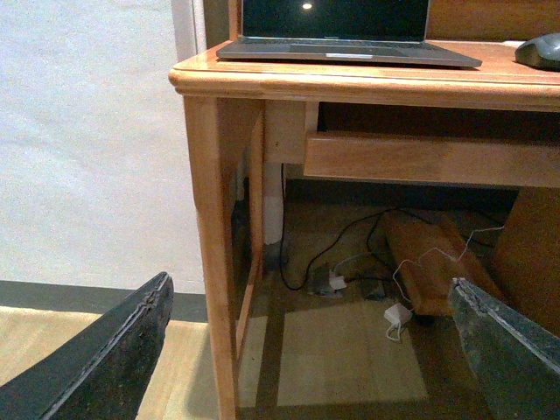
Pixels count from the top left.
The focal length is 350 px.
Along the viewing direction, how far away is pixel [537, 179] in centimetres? Somewhere near 35.5 cm.
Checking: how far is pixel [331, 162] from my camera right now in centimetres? Somewhere near 37.1 cm.
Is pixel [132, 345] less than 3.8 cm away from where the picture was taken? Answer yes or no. no
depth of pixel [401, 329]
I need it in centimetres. Somewhere near 94.9 cm.
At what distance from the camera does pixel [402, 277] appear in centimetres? 102.3 cm, roughly.
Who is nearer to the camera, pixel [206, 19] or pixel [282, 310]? pixel [206, 19]
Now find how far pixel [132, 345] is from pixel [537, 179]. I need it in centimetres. Somewhere around 41.2 cm.
